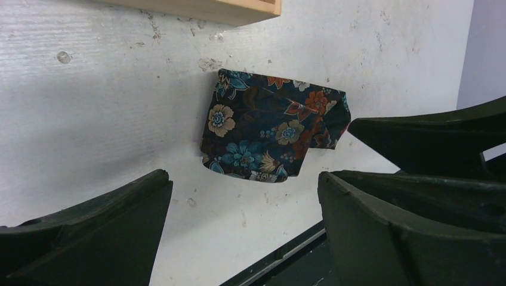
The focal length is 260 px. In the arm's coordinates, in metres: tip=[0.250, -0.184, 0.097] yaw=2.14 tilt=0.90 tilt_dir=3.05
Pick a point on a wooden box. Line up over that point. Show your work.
Wooden box: at (233, 12)
Where the gripper would land: (182, 147)
Offset right in the image ≈ 0.026 m
Offset up in the image ≈ 0.101 m
Image right, in the arm's axes = (cos(yaw), sin(yaw)) = (cos(2.14), sin(2.14)) = (-0.539, 0.842)
Image up, in the arm's axes = (-sin(yaw), cos(yaw)) = (-0.842, -0.539)
Move = offset right × image right + offset up × image up = 0.026 × (-0.539, 0.842) + 0.101 × (-0.842, -0.539) = (-0.099, -0.033) m
New position = tip + move = (0.250, -0.184) + (-0.099, -0.033) = (0.151, -0.217) m
Length of the move = √((-0.099)² + (-0.033)²) = 0.104 m
Lined up to begin with (within 0.02 m)? 0.104 ≥ 0.02, so no
